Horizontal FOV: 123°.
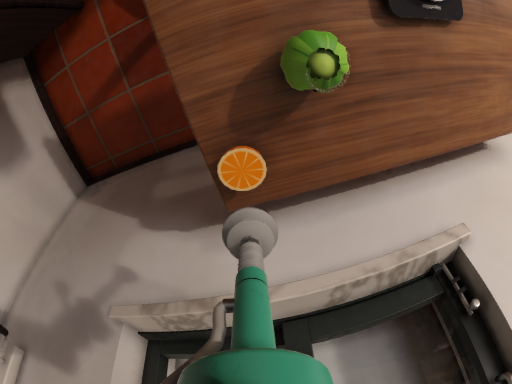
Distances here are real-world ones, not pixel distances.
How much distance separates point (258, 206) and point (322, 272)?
25.0 centimetres

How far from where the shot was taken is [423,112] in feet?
1.10

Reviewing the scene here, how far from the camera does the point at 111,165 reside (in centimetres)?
116.3

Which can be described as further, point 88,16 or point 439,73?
point 88,16

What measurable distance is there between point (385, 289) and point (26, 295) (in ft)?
3.59

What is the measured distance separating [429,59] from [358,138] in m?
0.20

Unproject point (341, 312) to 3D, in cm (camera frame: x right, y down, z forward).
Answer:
(15.2, 21.4, 36.9)

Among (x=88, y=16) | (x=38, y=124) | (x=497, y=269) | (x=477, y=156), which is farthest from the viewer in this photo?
(x=38, y=124)

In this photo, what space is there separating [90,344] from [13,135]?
0.99 metres

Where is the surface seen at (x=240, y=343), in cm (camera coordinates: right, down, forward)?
(-0.6, 5.6, 7.6)

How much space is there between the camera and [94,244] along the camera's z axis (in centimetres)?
65.5

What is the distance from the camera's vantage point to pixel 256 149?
366 millimetres

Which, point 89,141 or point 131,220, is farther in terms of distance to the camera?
point 89,141

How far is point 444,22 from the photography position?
0.782 ft

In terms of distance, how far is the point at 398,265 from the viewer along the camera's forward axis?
1.080 ft

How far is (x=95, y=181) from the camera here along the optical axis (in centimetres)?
113.4

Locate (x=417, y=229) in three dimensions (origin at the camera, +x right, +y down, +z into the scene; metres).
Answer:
(0.316, 0.073, 0.390)

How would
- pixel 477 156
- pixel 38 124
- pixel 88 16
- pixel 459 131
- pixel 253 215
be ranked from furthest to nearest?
1. pixel 38 124
2. pixel 88 16
3. pixel 477 156
4. pixel 459 131
5. pixel 253 215

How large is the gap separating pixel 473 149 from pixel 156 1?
2.799ft

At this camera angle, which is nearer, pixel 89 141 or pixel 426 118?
pixel 426 118

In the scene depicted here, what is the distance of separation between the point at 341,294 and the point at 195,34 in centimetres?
45.1

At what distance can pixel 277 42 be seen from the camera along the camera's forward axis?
27.6cm

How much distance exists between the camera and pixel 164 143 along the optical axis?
1.12 m
